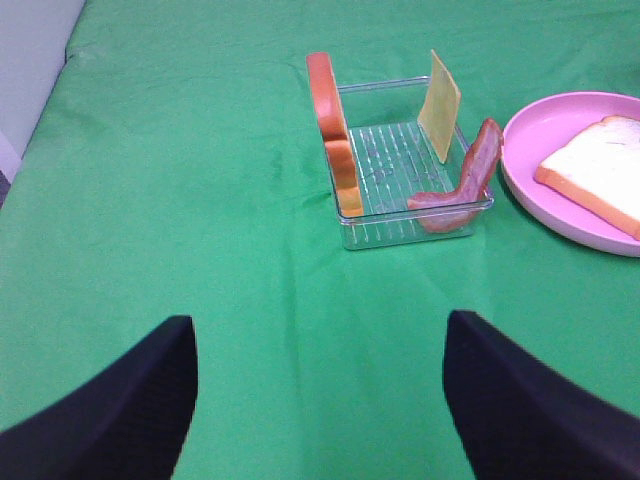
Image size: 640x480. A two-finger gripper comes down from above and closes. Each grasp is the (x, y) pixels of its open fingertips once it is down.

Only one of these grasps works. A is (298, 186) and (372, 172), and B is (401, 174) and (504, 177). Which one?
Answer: B

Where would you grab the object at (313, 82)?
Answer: [[298, 140], [364, 128]]

